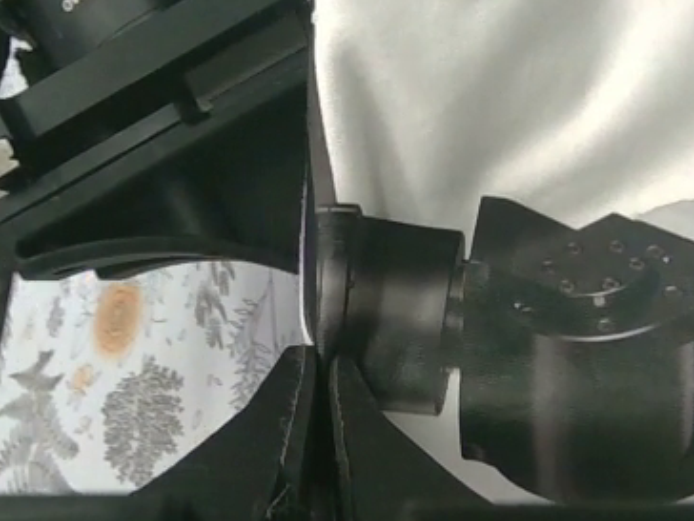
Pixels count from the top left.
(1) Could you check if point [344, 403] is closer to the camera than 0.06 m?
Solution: No
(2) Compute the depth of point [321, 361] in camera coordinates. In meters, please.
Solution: 0.134
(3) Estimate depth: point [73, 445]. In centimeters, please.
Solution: 37.0
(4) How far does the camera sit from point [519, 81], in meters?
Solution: 0.164
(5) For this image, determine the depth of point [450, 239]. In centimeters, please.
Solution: 15.9
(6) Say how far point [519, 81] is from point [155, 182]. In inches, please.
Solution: 3.2
